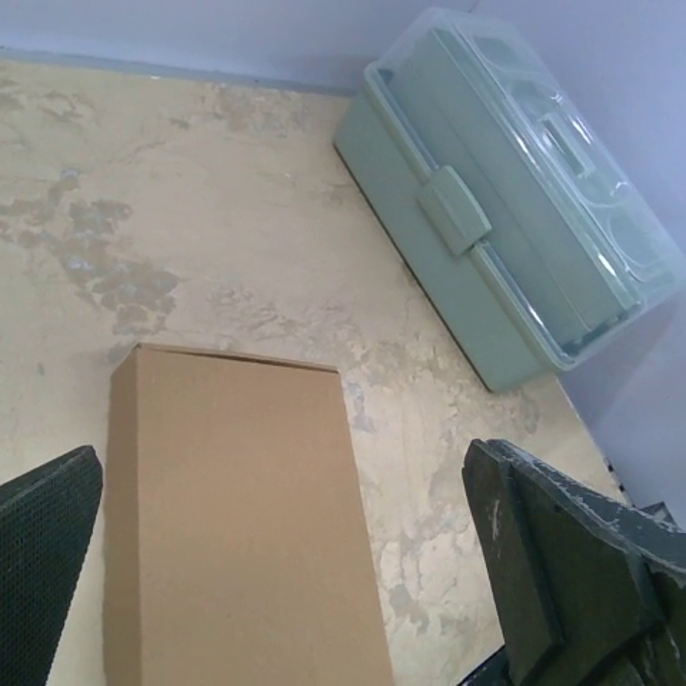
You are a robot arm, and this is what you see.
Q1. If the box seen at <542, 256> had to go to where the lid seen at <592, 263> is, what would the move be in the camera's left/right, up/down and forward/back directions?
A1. right by 0.038 metres, down by 0.012 metres, back by 0.034 metres

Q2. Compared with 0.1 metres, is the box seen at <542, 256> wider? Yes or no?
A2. yes

